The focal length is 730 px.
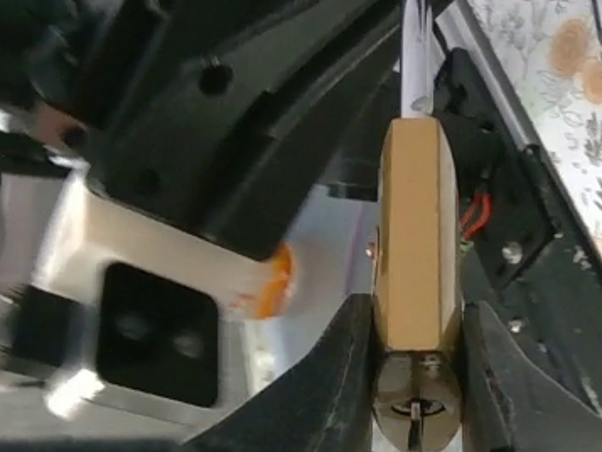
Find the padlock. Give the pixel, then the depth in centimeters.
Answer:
[413,226], 12.1 centimeters

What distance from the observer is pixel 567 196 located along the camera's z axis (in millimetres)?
464

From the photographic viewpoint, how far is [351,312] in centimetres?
12.8

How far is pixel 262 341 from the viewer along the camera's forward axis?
3.152 feet

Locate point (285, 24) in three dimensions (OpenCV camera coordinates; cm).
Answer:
(-0.3, -4.7, 17.3)

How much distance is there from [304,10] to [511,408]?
11.5 cm

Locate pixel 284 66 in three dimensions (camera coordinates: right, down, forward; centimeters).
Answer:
(-0.4, -3.9, 18.1)

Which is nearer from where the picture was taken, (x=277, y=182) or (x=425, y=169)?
(x=425, y=169)

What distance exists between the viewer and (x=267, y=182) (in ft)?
0.67

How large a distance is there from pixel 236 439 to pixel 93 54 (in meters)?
0.15

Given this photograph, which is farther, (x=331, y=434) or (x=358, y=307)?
(x=358, y=307)

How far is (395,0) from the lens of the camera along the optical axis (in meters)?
0.17

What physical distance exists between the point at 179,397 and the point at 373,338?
0.11 m

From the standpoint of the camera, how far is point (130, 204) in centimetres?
19.9

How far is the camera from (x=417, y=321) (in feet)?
0.38

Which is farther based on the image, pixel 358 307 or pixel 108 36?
pixel 108 36

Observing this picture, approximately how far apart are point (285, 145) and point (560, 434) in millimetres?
135

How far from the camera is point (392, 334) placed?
0.11m
